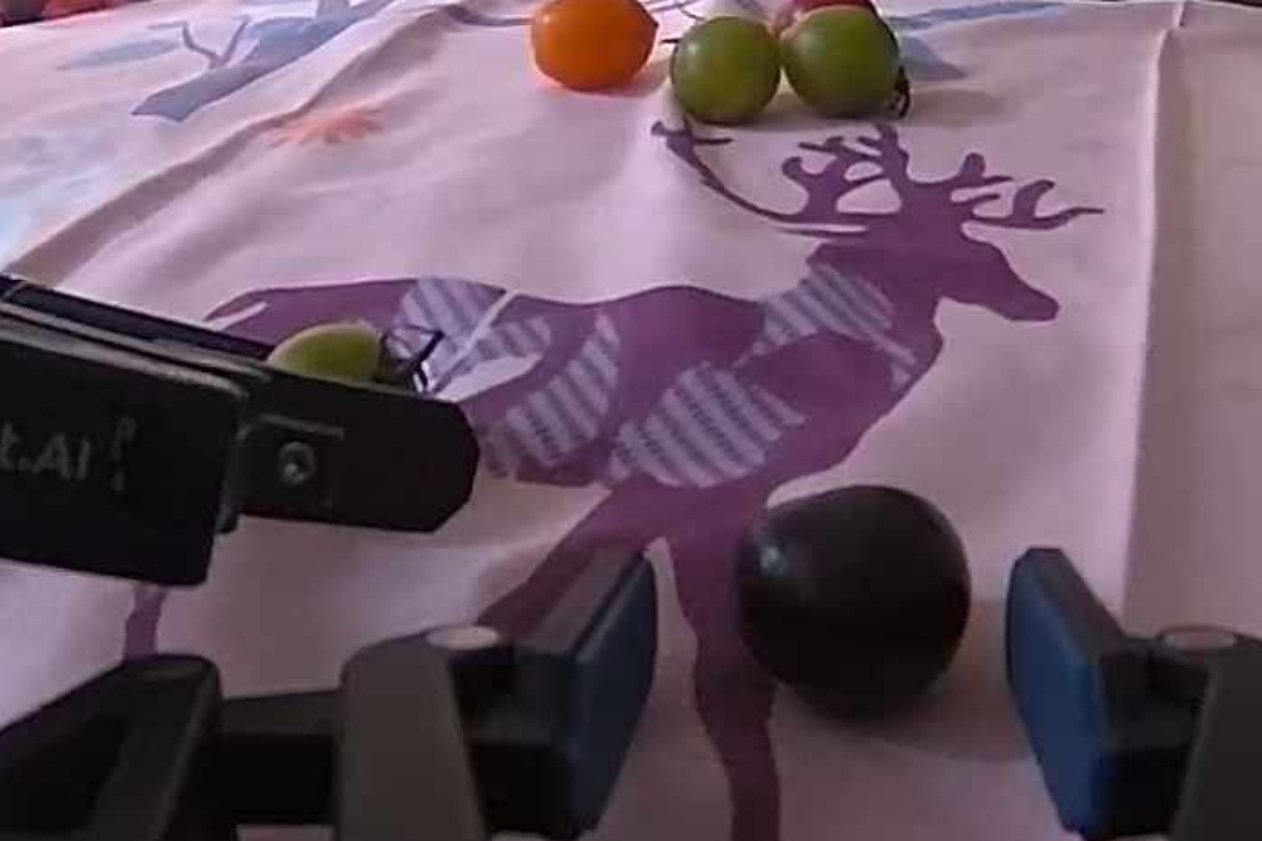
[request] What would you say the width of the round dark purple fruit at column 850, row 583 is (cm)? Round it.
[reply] Roughly 3 cm.
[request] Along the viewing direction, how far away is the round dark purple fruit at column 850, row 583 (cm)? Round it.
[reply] Roughly 15 cm.
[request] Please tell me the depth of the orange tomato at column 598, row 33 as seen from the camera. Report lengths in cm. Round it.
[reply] Roughly 36 cm.
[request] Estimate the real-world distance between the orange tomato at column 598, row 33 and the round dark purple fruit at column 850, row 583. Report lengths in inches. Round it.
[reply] Roughly 10 in.
